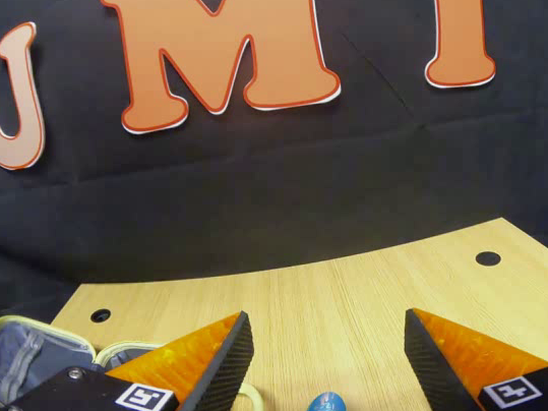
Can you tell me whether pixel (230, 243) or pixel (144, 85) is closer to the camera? pixel (144, 85)
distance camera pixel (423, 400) approximately 31.8 cm
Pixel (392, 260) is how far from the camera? approximately 62.4 cm
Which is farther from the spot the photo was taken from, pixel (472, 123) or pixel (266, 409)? pixel (472, 123)
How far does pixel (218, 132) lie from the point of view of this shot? approximately 50.8 cm
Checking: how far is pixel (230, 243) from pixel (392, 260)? approximately 32.8 cm
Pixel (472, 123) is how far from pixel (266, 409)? approximately 63.9 cm
